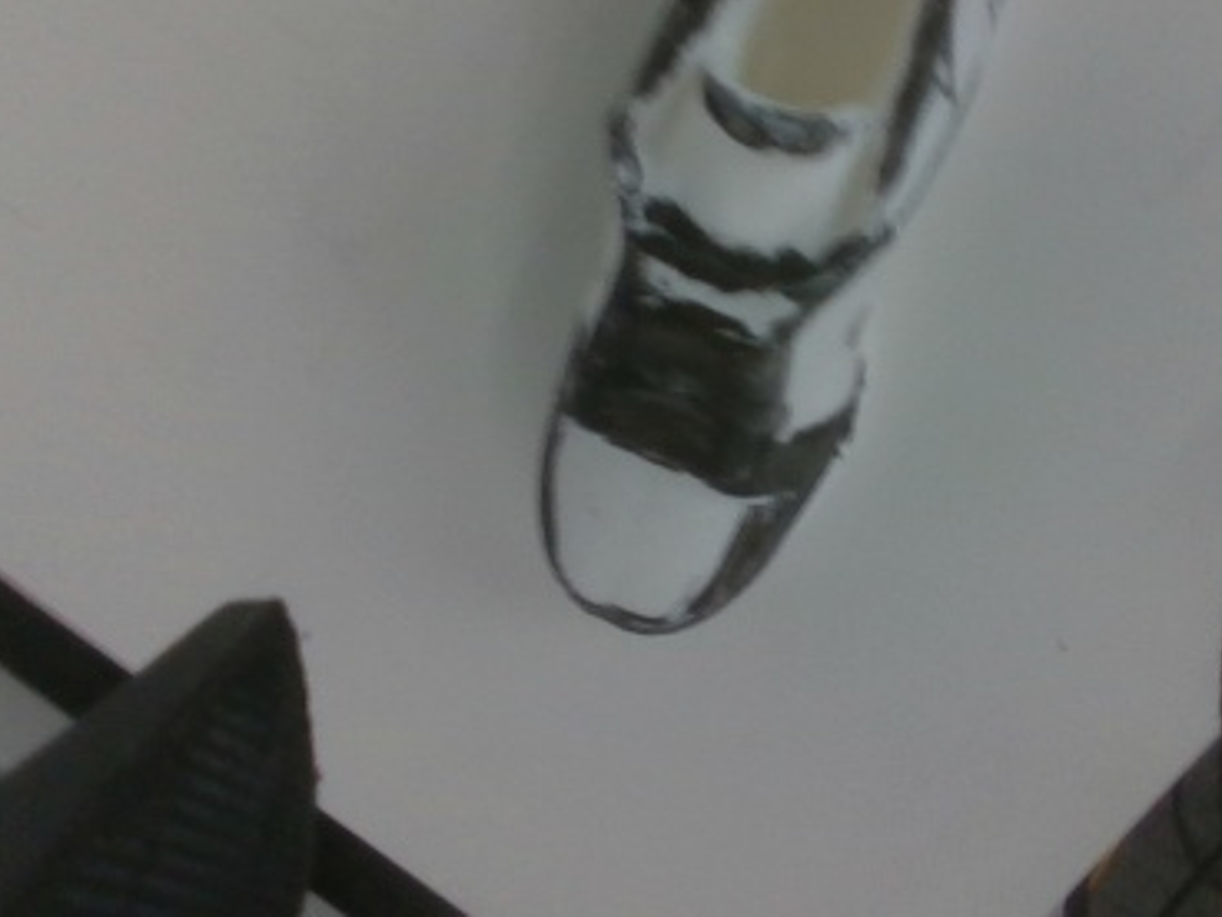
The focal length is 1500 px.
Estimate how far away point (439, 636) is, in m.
0.340
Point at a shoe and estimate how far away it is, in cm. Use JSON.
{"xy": [782, 124], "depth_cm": 21.4}
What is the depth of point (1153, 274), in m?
0.279
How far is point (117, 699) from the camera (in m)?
0.100
